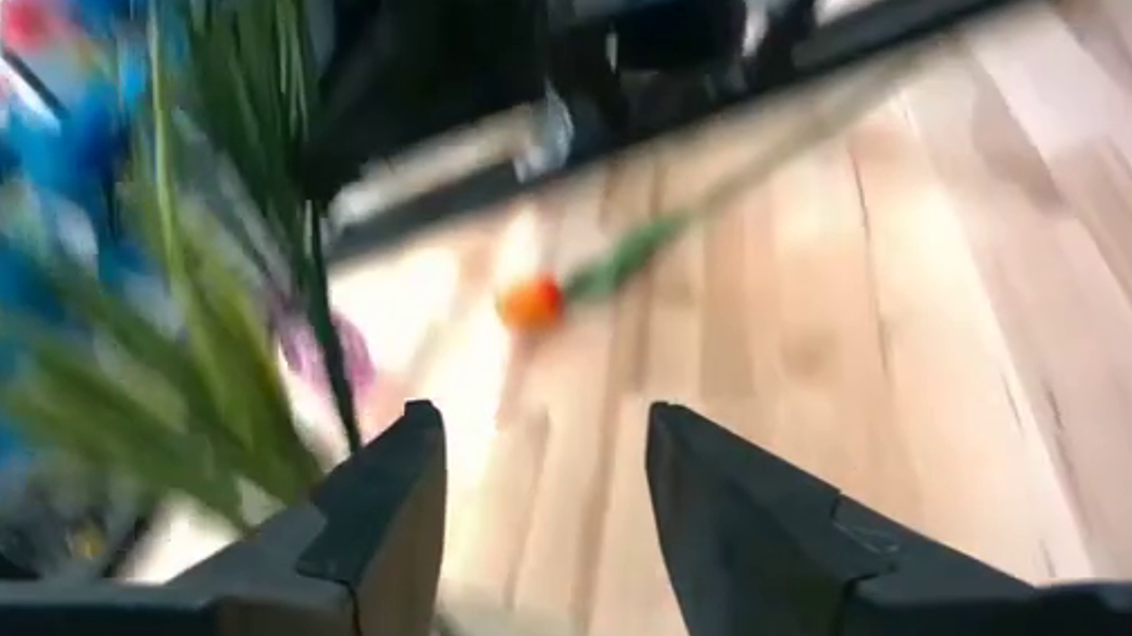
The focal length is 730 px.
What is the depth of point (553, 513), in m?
0.368
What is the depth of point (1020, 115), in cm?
39.9
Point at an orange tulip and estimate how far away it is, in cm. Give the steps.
Pixel: (528, 302)
Opposite edges: (500, 316), (561, 296)
Size in pixels = √((561 - 500)² + (316 - 296)²) = 64 px
True size ≈ 4.3 cm
Distance = focal length · true size / size in pixels = 730 · 4.3 / 64 = 49.0 cm
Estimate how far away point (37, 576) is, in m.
2.478
